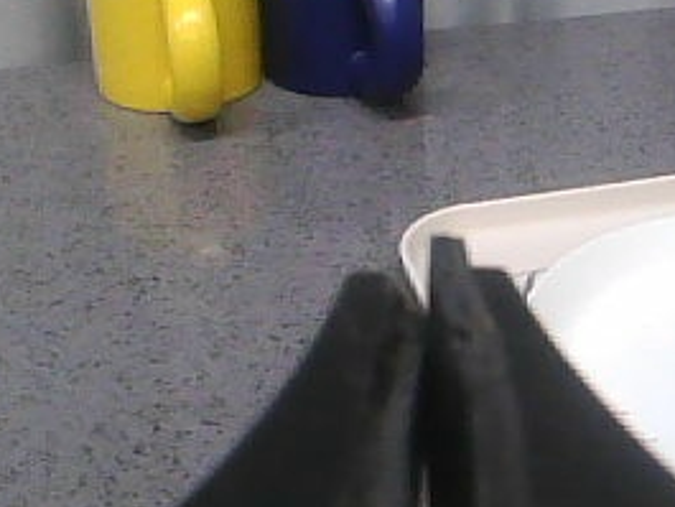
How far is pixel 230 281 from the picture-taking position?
49.1 centimetres

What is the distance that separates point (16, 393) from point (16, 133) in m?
0.22

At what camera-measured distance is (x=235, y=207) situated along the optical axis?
0.54 meters

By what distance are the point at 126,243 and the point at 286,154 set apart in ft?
0.33

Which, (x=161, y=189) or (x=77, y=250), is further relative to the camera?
(x=161, y=189)

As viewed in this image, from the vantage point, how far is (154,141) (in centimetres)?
60.5

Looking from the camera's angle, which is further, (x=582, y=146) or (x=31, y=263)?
(x=582, y=146)

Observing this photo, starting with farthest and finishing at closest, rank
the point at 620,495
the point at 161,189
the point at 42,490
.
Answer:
1. the point at 161,189
2. the point at 42,490
3. the point at 620,495

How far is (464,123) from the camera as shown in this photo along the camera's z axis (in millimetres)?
608

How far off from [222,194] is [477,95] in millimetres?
158

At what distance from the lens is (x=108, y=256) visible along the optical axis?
0.51 meters

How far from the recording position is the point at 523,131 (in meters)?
0.60

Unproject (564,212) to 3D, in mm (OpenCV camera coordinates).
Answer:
(93, -16, 513)

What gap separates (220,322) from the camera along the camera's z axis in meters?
0.47

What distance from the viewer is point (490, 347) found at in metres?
0.10

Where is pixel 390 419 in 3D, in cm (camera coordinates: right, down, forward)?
(0.4, 1.2, 9.4)

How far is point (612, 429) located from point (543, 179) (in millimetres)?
472

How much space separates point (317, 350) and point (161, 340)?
360 mm

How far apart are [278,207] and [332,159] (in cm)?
5.1

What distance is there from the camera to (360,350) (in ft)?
0.34

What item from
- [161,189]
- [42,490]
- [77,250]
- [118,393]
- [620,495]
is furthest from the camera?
[161,189]

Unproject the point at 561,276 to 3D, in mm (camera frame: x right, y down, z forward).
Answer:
(80, 8, 447)

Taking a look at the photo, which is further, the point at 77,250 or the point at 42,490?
the point at 77,250
